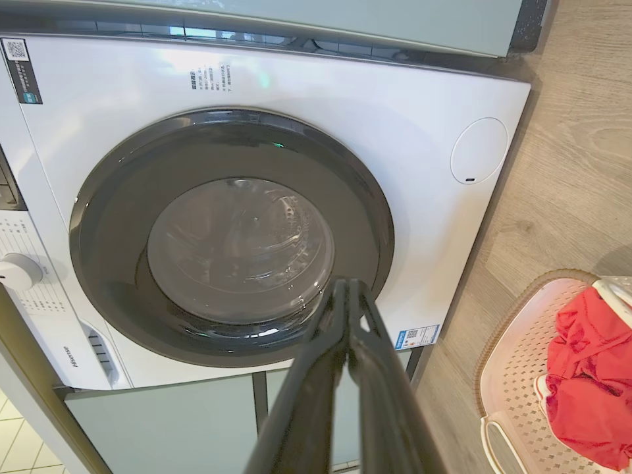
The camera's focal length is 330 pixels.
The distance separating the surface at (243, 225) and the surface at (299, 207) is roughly 9.6 centimetres.
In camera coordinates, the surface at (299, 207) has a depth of 54.0 centimetres.
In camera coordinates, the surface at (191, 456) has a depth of 84.5 centimetres.
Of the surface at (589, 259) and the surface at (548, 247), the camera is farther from the surface at (548, 247).
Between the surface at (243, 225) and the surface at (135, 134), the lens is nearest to the surface at (135, 134).
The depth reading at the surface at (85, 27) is 39.3 centimetres.
